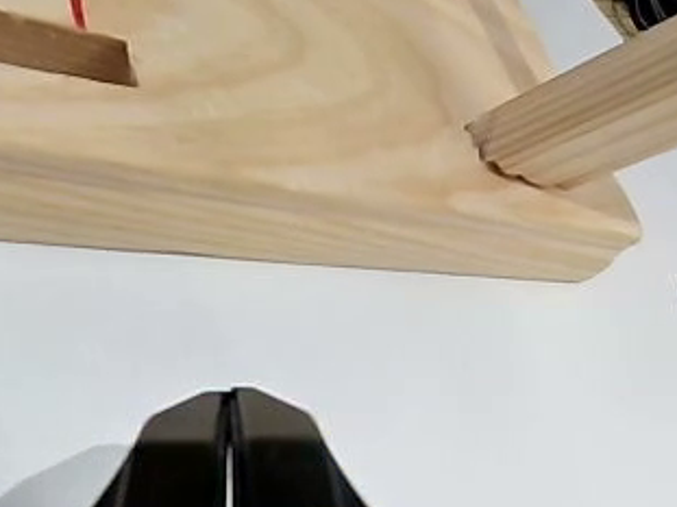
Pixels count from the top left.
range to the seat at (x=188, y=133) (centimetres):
13.6
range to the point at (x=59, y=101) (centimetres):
12.1
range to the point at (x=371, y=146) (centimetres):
17.1
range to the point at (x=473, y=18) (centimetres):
25.4
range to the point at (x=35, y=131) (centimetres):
11.4
